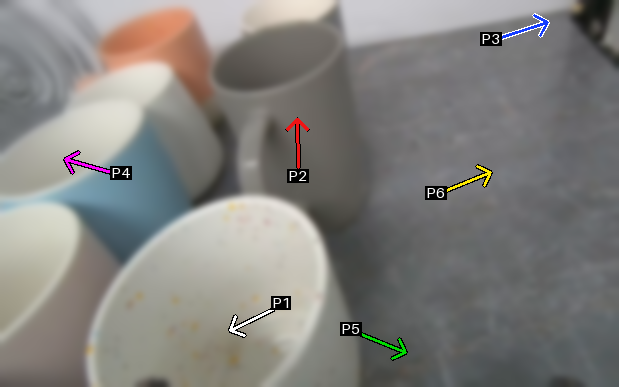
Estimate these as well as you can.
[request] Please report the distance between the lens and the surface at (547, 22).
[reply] 15.2 inches
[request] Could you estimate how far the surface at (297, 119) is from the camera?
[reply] 8.2 inches
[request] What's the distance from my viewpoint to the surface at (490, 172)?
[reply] 10.8 inches
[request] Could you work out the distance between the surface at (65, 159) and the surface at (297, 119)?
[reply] 6.1 inches
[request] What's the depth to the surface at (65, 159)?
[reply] 10.4 inches
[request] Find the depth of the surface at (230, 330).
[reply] 9.0 inches
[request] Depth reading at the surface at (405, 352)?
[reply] 8.2 inches
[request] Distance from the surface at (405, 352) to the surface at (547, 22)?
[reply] 14.6 inches
